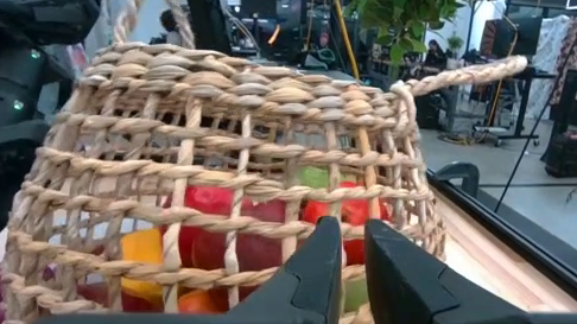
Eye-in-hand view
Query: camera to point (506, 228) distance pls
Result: Estimated at 507 millimeters.
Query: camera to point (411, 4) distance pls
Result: Estimated at 553 millimeters.
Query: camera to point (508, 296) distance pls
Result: Estimated at 390 millimeters.
